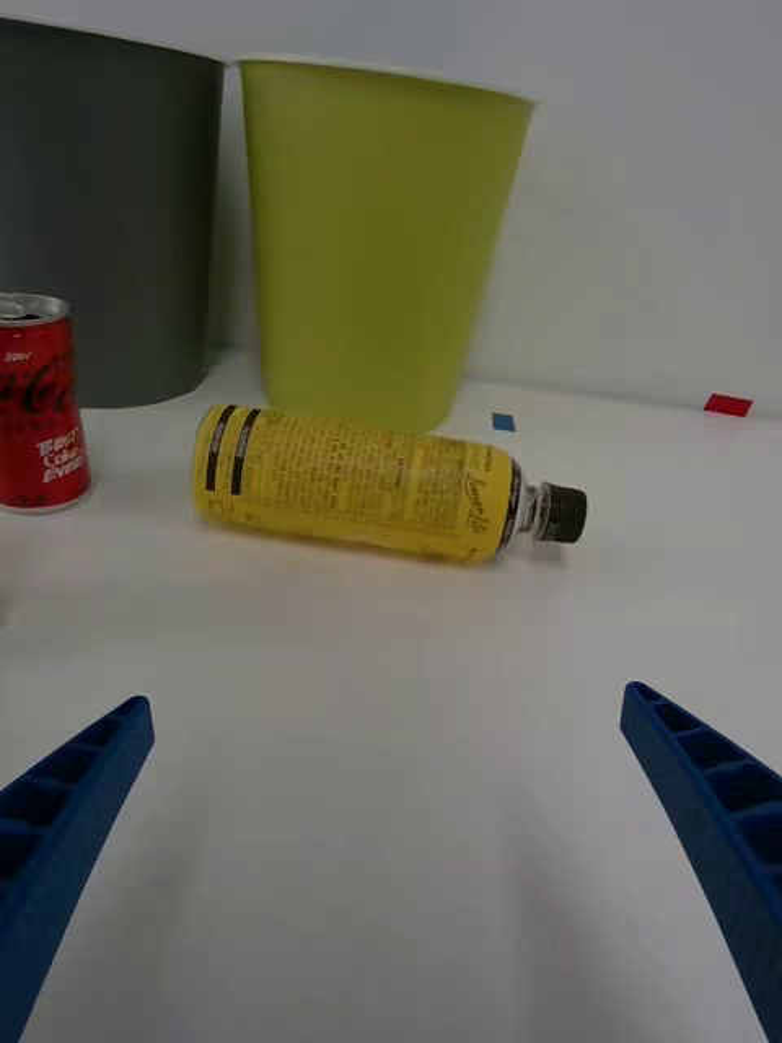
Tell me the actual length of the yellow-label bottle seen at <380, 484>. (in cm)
20.5 centimetres
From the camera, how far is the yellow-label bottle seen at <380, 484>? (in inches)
12.6 inches
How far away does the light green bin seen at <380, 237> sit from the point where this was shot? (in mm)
403 millimetres
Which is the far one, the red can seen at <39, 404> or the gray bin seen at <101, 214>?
the gray bin
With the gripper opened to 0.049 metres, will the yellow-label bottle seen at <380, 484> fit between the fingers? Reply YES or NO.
NO
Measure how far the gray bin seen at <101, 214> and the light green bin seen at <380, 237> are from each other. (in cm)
17.5 centimetres
